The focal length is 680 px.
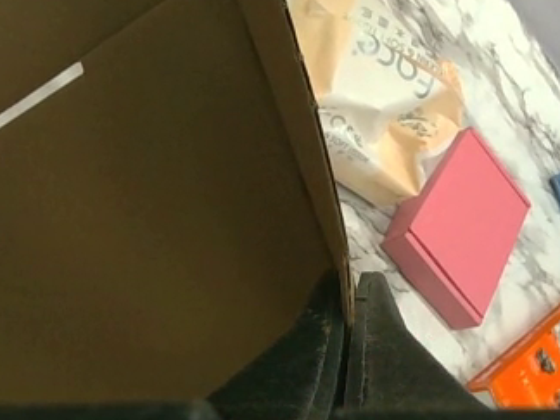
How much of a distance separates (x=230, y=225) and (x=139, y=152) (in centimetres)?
3.7

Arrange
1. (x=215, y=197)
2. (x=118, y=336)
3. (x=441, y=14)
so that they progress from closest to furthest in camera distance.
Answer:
(x=215, y=197) < (x=118, y=336) < (x=441, y=14)

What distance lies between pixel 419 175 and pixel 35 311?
0.786 feet

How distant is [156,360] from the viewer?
194 mm

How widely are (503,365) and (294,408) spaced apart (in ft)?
1.296

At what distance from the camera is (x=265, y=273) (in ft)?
0.551

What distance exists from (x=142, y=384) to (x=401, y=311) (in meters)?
0.252

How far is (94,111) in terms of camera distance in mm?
203

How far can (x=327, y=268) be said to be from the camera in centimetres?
15.3

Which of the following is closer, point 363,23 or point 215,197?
point 215,197

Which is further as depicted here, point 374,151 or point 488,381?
point 488,381

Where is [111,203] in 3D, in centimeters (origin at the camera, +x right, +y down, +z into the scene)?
(-4.7, -0.2, 20.1)

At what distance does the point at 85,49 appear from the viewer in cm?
20.4

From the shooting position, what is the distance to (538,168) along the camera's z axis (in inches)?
22.61

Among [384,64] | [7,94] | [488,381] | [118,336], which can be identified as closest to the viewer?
[118,336]

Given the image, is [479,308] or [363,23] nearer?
[363,23]

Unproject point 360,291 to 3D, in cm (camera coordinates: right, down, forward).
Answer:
(1.5, 1.5, 12.9)

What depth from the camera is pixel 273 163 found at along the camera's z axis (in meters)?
0.162

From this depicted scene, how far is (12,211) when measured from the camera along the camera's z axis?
0.230 m

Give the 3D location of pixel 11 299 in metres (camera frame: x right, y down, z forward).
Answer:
(-0.085, 0.029, 0.233)

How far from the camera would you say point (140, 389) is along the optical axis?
19.9 centimetres

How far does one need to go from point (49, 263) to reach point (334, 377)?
0.492 feet

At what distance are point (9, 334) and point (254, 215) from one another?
11.2cm
